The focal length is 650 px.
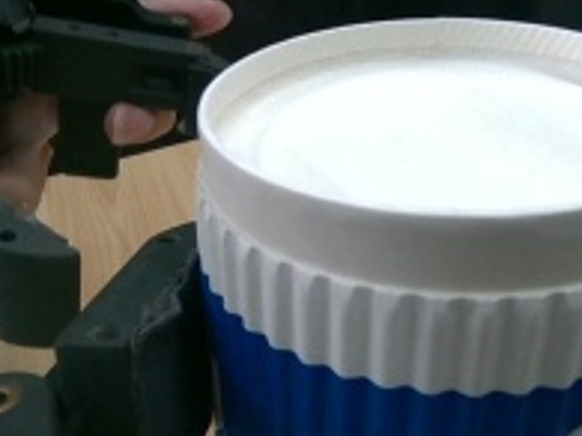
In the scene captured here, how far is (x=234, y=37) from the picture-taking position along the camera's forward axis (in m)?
1.25

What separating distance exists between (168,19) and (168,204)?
231 mm

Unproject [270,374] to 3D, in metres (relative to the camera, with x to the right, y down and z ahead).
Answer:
(-0.002, 0.016, 0.066)

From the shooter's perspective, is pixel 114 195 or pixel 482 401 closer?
pixel 482 401

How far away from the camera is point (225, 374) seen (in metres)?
0.07

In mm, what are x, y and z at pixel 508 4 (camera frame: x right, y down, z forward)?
(503, -493, 1444)

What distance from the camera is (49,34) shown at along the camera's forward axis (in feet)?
0.61

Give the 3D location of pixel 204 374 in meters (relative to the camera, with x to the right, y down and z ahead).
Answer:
(-0.010, 0.020, 0.083)

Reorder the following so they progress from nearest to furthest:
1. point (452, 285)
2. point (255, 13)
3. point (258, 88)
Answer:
point (452, 285) < point (258, 88) < point (255, 13)

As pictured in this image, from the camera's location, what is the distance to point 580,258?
5.3cm

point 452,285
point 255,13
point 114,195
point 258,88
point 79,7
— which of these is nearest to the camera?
point 452,285

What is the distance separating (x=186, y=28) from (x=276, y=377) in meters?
0.17

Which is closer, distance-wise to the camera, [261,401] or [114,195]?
[261,401]

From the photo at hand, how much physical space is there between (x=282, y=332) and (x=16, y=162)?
0.557 ft

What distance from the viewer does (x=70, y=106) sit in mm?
206

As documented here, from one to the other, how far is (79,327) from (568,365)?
4.9 cm

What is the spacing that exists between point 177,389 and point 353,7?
4.328ft

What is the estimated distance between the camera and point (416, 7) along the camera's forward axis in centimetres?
136.6

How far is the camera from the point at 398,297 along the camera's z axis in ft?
0.18

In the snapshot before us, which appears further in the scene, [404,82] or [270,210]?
[404,82]

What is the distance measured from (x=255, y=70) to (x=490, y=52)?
0.108 ft

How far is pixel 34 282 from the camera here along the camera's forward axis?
11.4 cm

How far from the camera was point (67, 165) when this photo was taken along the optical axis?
8.64 inches
